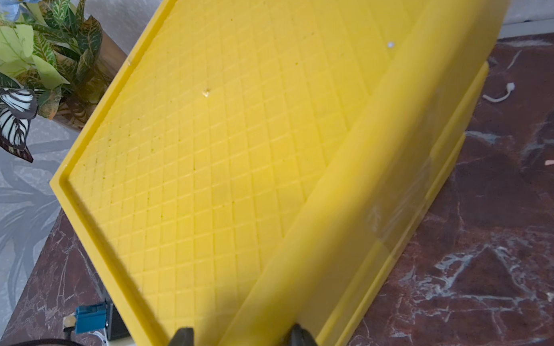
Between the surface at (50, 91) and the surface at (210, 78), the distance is 29.8 cm.
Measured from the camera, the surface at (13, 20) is 34.8 cm away.
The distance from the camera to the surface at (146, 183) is 14.5 cm.
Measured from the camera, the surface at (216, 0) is 17.3 cm away.
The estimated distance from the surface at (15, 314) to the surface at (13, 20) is 52.3 cm.
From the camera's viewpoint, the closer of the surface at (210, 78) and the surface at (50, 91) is the surface at (210, 78).
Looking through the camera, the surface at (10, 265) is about 52.4 cm away.
